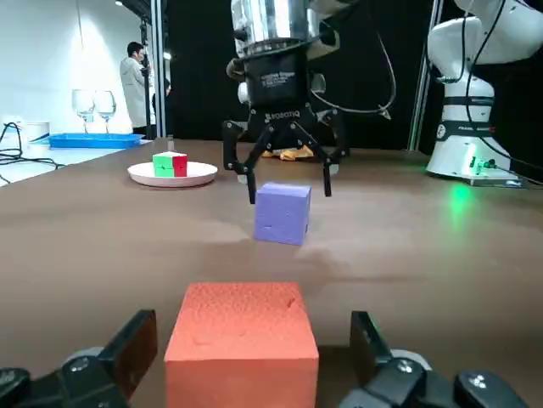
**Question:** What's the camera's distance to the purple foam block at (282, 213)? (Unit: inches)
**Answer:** 15.3

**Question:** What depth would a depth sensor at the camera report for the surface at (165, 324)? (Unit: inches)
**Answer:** 9.5

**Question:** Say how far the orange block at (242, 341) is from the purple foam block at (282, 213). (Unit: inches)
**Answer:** 10.2

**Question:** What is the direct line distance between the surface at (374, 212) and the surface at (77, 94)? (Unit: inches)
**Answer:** 49.4

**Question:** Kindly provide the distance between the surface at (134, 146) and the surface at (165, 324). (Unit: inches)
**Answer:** 44.2

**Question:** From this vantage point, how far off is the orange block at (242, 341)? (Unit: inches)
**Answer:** 5.4

